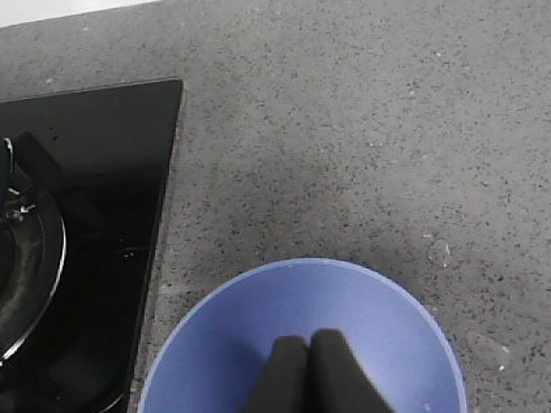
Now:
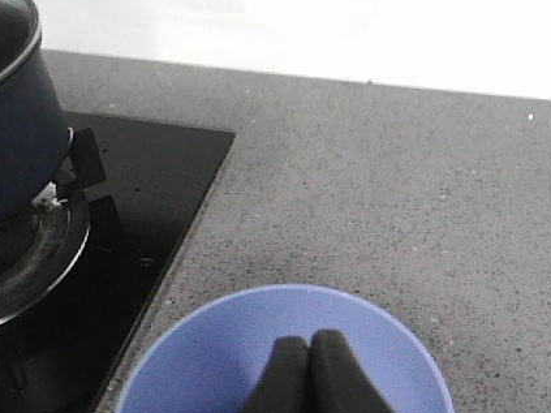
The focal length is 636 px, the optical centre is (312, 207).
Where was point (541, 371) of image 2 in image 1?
[544, 263]
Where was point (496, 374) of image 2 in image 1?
[500, 278]
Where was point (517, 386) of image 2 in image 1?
[523, 285]
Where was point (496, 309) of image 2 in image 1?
[488, 207]
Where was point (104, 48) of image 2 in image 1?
[21, 15]
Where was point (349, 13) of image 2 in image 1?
out of view
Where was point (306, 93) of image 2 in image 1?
[244, 8]
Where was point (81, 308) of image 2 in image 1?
[82, 315]
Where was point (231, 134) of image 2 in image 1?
[177, 82]
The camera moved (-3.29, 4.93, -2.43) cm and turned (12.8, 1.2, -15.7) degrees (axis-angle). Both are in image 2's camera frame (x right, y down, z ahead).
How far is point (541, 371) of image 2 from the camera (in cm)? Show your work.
Match in image 1: (544, 263)
Lens distortion: small
Without the rotation = (544, 263) rotated by (-12.8, -1.2, 15.7) degrees = (497, 472)
Parallax in y = 472 − 371 = 101 px
Pixels from centre = 472 − 207 = 265 px
Depth = (focal length × move down − pixels from centre × move ahead) / parallax = (636 × 4.93 − 265 × (-2.43)) / 101 = (3135.48 − (-643.95)) / 101 = 3779.43 / 101 = 37.4 cm
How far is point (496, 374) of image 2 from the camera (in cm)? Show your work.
Match in image 1: (500, 278)
Lens distortion: small
Without the rotation = (500, 278) rotated by (-12.8, -1.2, 15.7) degrees = (449, 476)
Parallax in y = 476 − 374 = 102 px
Pixels from centre = 476 − 207 = 269 px
Depth = (focal length × move down − pixels from centre × move ahead) / parallax = (636 × 4.93 − 269 × (-2.43)) / 102 = (3135.48 − (-653.67)) / 102 = 3789.15 / 102 = 37.1 cm
